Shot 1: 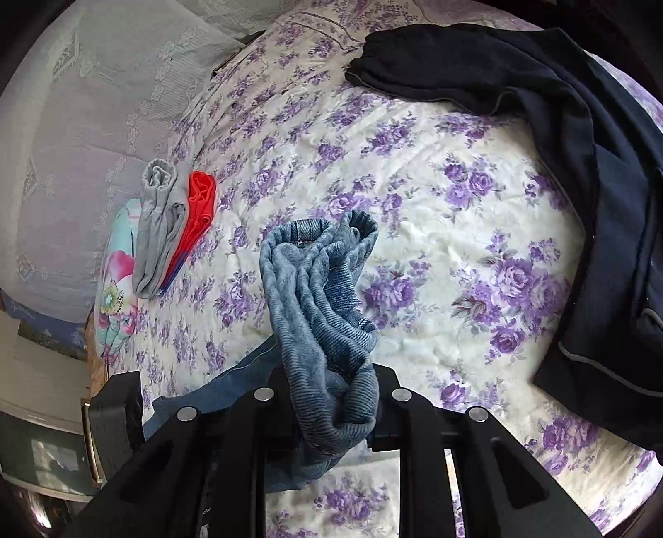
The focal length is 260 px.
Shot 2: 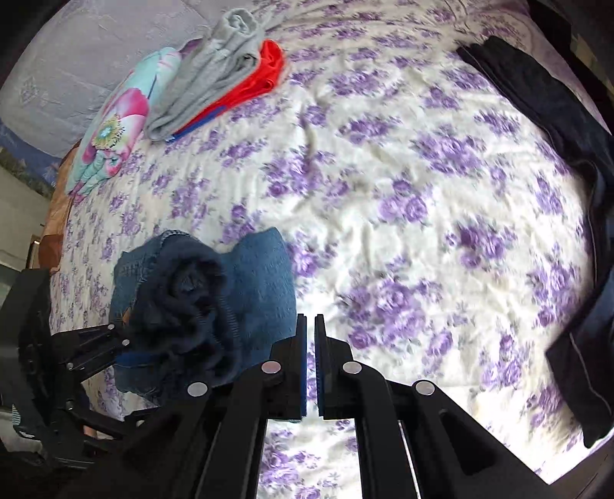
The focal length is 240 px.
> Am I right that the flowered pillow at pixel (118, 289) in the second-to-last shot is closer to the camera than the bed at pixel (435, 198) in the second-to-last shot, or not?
No
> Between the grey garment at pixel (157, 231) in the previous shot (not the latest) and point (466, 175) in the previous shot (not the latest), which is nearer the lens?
Point (466, 175) in the previous shot (not the latest)
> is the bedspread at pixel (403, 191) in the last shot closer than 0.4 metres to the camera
Yes
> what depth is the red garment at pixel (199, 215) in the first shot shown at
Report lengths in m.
Approximately 0.387 metres
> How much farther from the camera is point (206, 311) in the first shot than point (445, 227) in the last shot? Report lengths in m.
0.141 metres
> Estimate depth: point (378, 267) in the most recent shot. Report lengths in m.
Approximately 0.176 metres
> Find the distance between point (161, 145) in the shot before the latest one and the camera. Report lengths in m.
Approximately 0.537 metres
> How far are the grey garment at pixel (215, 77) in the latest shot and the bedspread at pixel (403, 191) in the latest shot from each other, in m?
Approximately 0.304 metres
